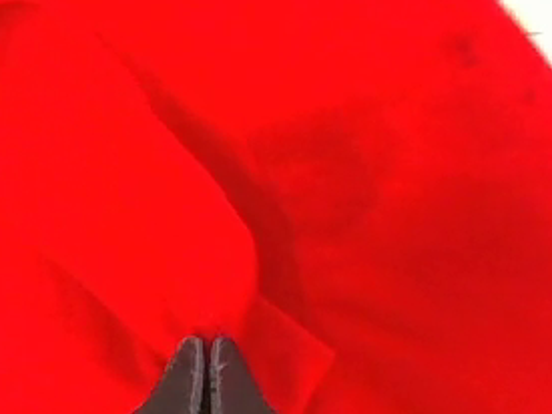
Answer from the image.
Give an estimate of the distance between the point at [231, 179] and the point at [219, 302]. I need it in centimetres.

3.1 cm

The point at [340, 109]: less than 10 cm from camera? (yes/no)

No

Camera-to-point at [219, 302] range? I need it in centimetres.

19.0 cm

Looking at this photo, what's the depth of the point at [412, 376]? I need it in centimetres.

18.6 cm

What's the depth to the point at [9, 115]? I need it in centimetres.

20.6 cm

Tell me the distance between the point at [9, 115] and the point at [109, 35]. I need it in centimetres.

3.4 cm

